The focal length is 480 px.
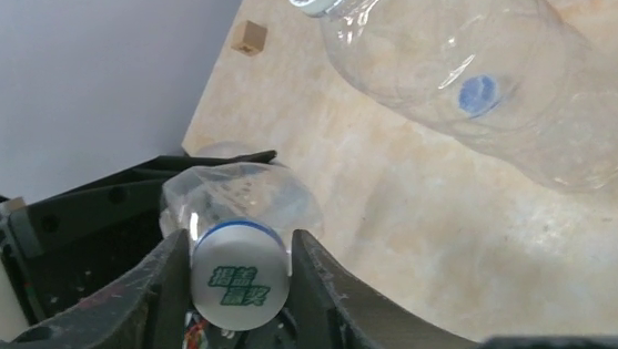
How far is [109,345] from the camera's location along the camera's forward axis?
6.3 centimetres

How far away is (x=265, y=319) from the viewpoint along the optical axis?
0.143 m

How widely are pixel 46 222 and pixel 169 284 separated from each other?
12.9 cm

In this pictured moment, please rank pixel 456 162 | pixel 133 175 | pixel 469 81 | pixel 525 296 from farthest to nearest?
1. pixel 456 162
2. pixel 525 296
3. pixel 133 175
4. pixel 469 81

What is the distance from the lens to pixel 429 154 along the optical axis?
0.347 meters

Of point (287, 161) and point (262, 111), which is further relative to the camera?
point (262, 111)

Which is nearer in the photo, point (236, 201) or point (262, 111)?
point (236, 201)

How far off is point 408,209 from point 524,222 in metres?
0.082

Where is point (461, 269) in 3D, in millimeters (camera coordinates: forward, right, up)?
(304, 91, -58)

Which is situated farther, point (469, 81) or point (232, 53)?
point (232, 53)

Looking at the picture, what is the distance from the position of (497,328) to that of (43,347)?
0.868 ft

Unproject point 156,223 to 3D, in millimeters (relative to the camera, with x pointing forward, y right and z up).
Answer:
(243, -79, -25)

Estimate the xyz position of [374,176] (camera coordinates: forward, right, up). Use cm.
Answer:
(38.3, 5.0, -0.2)

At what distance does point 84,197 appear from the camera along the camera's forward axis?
203mm

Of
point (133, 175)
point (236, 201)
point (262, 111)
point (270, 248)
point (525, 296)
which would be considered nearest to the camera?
point (270, 248)

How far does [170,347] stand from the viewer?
0.314ft

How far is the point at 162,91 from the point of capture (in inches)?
28.74

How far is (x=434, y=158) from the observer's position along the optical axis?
34.3 cm

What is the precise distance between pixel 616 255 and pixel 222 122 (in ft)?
1.547

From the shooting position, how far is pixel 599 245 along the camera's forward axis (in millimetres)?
251

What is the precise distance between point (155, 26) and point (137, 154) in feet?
0.665

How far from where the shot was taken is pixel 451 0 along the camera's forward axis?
0.151 meters

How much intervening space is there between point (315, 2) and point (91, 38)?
0.610 m
